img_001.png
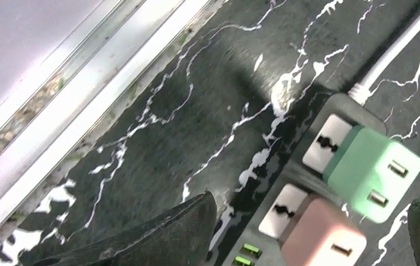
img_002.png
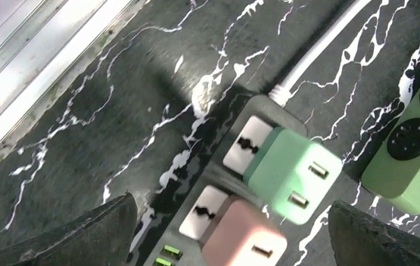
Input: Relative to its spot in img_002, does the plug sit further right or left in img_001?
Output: right
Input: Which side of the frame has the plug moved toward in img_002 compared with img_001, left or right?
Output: left
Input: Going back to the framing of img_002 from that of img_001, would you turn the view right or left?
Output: right
